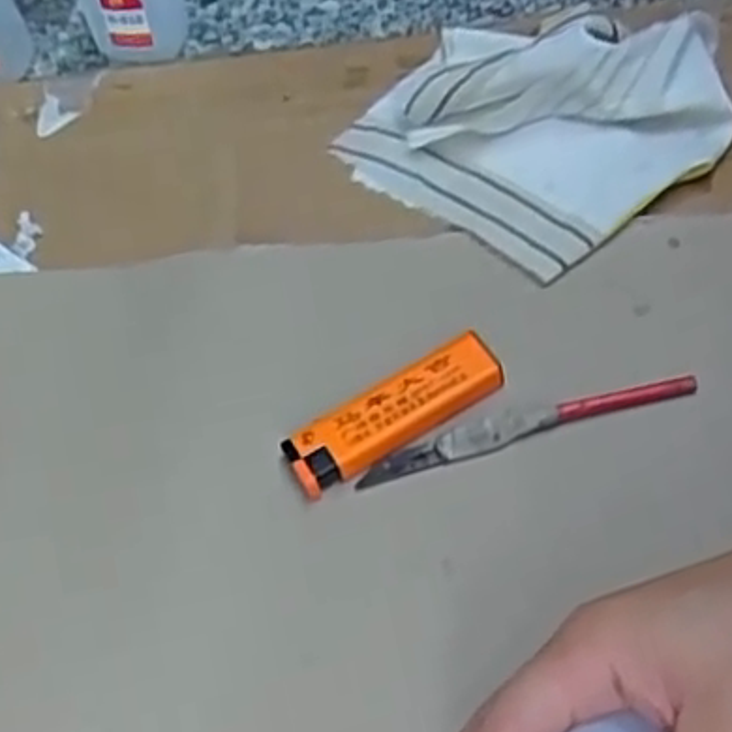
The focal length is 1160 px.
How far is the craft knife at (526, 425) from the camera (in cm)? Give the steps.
Edges: (368, 472), (697, 380)
Real size parallel to the image plane: about 11.8 cm
Size in the image = sqrt((697 - 368)^2 + (472 - 380)^2) = 342 px
Depth = focal length * real size / size in the image = 1160 * 11.8 / 342 = 40.0 cm
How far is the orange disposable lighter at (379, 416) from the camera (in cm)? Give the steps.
Edges: (291, 474), (495, 355)
Real size parallel to the image plane: about 8.3 cm
Size in the image = sqrt((495 - 291)^2 + (474 - 355)^2) = 236 px
Depth = focal length * real size / size in the image = 1160 * 8.3 / 236 = 40.8 cm
